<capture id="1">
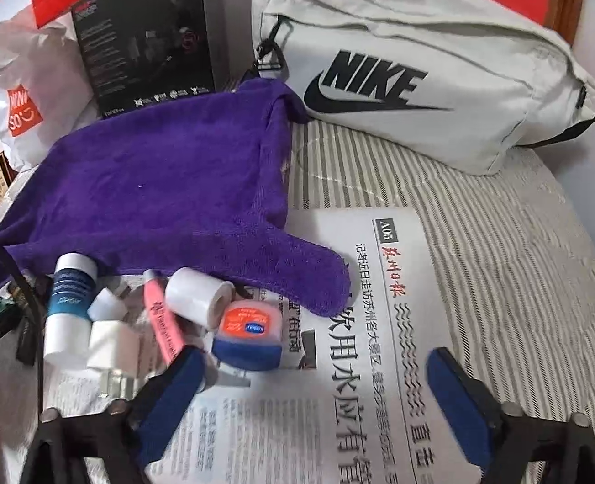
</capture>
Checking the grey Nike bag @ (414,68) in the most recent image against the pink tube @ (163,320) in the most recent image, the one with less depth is the pink tube.
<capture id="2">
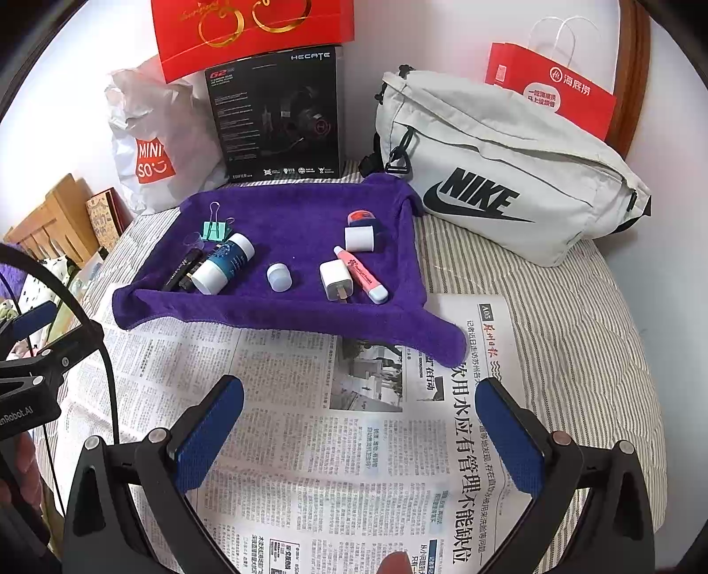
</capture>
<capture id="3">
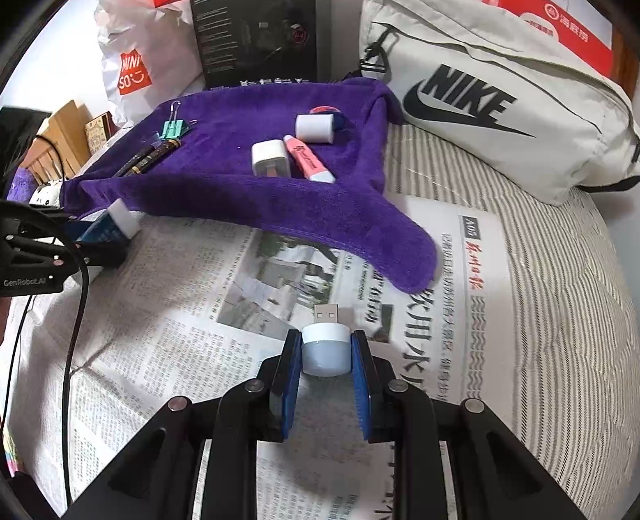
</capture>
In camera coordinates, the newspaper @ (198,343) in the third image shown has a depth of 12.3 cm.
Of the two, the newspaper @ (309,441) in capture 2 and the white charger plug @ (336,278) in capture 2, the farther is the white charger plug.
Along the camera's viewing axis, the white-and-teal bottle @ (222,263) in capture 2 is 26.0 cm out.
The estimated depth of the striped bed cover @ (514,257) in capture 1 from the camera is 17.8 cm.
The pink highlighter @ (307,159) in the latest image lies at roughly 18.6 cm from the camera.
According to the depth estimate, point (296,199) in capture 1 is 21.4 cm from the camera.
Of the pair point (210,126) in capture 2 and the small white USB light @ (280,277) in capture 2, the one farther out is point (210,126) in capture 2.
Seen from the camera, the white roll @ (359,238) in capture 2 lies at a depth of 28.9 cm.
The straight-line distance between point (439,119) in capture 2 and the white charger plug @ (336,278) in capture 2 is 23.8 cm.
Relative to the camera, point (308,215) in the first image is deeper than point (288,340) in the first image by 5.2 cm.
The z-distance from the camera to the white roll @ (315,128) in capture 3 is 20.1 cm.
